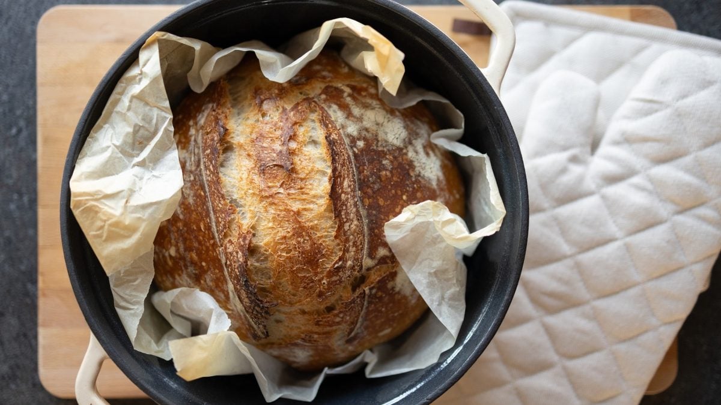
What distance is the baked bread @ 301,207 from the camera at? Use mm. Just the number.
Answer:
488
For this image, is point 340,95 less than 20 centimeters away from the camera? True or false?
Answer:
False
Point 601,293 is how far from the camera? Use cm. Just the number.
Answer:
59.5
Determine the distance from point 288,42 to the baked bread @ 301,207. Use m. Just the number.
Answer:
0.117
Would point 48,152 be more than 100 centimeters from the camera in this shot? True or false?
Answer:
False
